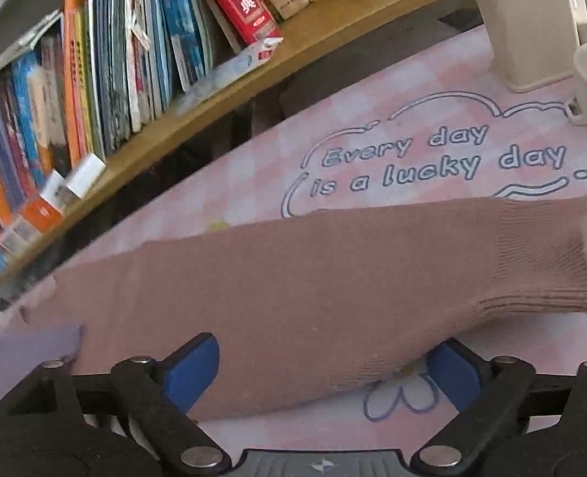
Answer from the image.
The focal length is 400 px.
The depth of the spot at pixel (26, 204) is 17 inches.
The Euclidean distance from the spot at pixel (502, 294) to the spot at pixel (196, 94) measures 14 inches.
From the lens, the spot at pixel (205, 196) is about 13 inches away.
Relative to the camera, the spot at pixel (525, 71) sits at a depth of 8 inches.
